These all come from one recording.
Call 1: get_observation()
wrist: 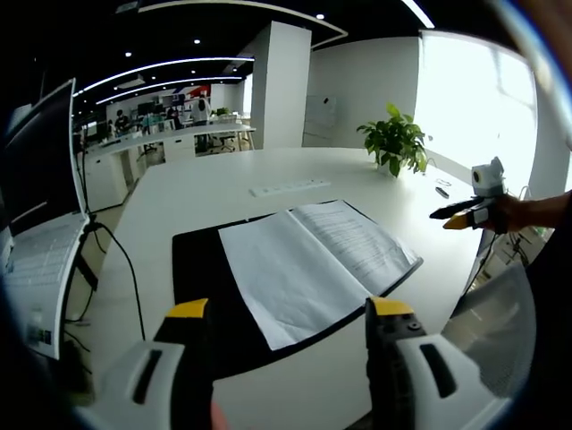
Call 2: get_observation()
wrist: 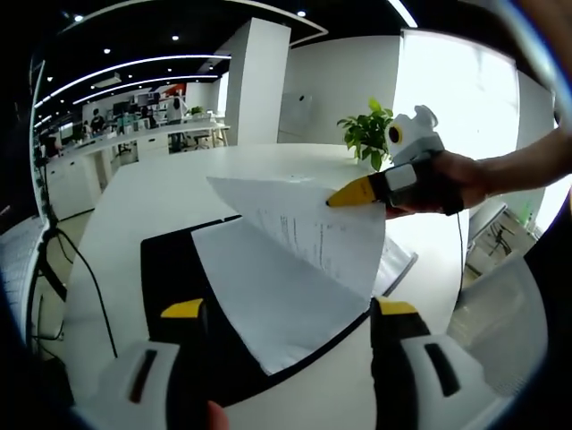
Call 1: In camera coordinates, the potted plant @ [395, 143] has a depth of 2.5 ft.
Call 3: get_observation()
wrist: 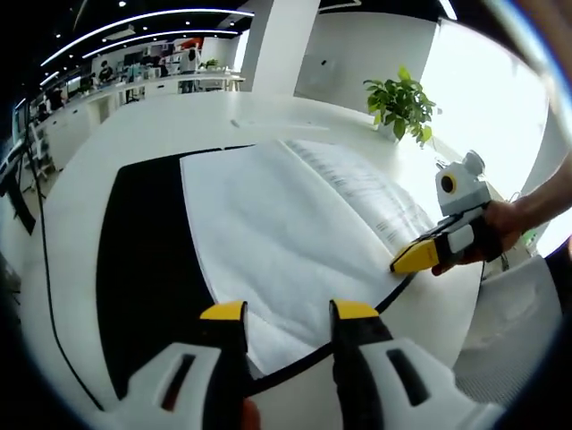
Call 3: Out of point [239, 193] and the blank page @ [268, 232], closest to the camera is the blank page @ [268, 232].
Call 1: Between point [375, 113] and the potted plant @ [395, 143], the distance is 7.0 ft.
